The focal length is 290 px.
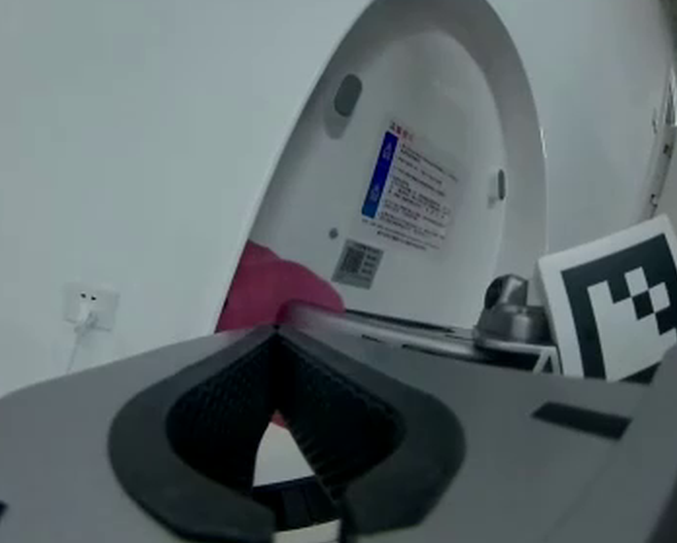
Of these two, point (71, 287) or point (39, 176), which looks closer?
point (39, 176)

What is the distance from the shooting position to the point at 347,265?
0.268 metres

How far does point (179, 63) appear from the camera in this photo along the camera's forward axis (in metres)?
0.257

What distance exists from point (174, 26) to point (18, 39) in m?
0.209

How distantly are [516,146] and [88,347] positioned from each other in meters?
0.721

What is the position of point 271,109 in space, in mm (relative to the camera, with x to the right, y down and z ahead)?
(-84, -213, 341)

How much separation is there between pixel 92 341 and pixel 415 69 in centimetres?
60.3

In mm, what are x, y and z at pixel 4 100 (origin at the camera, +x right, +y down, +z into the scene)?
(-404, -183, 170)

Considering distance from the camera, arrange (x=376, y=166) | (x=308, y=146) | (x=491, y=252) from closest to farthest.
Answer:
(x=308, y=146) < (x=376, y=166) < (x=491, y=252)

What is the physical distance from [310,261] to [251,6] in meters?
0.326

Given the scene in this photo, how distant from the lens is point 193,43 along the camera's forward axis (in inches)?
9.92

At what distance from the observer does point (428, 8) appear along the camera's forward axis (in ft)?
0.734

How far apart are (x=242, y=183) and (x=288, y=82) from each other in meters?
0.156

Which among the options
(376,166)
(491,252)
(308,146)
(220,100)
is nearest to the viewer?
(308,146)

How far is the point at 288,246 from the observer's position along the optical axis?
0.738 ft

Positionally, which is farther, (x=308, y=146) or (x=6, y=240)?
(x=6, y=240)

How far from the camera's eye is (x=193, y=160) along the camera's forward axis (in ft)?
1.083

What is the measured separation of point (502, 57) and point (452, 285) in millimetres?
284

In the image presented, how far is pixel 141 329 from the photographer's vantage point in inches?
16.62

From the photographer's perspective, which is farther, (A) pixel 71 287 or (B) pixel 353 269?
(A) pixel 71 287

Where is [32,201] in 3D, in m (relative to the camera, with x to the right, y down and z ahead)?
(-0.401, -0.066, 0.252)

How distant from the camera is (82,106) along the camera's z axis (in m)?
0.228

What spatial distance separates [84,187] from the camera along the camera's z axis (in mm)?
280
